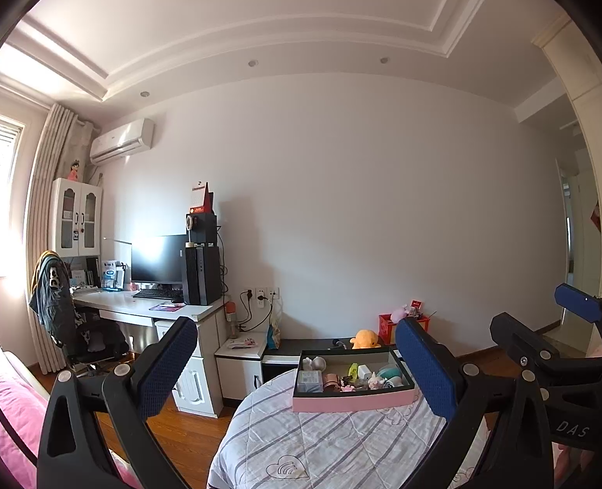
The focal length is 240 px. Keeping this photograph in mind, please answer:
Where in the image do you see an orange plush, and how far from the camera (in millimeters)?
(364, 339), 1356 millimeters

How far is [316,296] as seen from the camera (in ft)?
5.430

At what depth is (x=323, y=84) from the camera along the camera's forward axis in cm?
171.9

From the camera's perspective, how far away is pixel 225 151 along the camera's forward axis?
1732 mm

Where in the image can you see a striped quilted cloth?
(320, 452)

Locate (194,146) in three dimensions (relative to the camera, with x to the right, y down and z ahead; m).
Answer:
(-0.886, -0.825, 1.749)

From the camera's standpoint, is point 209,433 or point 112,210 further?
point 112,210

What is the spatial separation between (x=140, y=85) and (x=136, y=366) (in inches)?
96.22

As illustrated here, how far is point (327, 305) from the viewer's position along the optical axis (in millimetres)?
1649

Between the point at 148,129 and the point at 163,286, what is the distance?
56.92 inches

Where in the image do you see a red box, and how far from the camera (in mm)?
(389, 328), 1428 mm

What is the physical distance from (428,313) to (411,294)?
0.228 metres

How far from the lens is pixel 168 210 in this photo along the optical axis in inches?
68.21

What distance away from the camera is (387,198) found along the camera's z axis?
1666 mm

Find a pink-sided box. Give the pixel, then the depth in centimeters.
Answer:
(351, 402), 43.1 centimeters

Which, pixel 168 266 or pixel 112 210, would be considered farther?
pixel 112 210

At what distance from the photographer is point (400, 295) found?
1.632 meters

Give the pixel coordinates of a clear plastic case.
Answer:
[310,380]

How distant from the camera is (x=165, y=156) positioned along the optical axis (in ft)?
5.776

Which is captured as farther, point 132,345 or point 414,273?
point 132,345

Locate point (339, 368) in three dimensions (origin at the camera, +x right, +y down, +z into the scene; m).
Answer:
(0.114, 0.365, 0.633)

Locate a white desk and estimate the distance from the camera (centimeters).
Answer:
[145, 308], 122.0 centimeters

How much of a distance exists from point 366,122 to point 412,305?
1.459 meters
